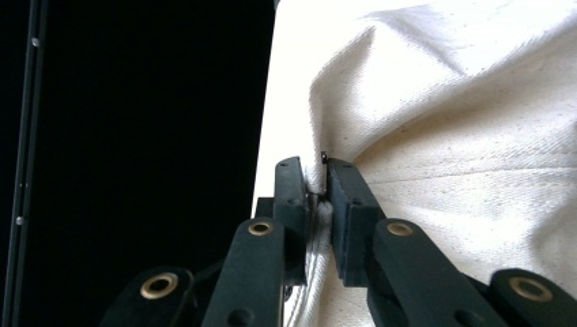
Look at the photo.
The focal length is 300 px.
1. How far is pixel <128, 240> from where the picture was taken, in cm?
101.3cm.
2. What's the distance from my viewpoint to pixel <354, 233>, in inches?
3.1in.
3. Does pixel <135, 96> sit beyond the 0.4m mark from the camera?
Yes.
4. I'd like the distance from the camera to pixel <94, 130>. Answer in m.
0.929m.
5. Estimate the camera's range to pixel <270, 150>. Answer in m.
0.602m.
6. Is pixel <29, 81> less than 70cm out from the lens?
No.
